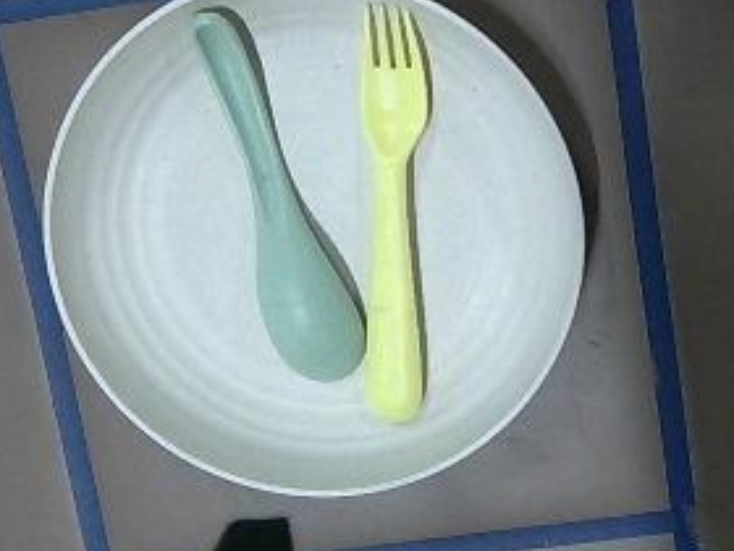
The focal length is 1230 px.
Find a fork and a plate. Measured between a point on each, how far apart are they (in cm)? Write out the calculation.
Fork: at (394, 61), depth ~ 46.8 cm
Plate: at (150, 245), depth ~ 49.0 cm
Difference across the image ~ 12.3 cm
Depth difference = 49.0 - 46.8 = 2.2 cm
Total distance = sqrt(difference across the image**2 + depth difference**2) = sqrt(12.3**2 + 2.2**2) = 12.5 cm
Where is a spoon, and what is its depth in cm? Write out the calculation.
Location: (313, 318)
Edge pixels: (194, 20), (337, 378)
Size in the image = sqrt((337 - 194)**2 + (378 - 20)**2) = 386 px
Actual size ~ 15.4 cm
Depth = focal length * actual size / size in the image = 1230 * 15.4 / 386 = 49.1 cm
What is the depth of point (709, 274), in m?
0.49
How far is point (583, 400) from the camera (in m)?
0.51
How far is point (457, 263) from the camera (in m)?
0.49
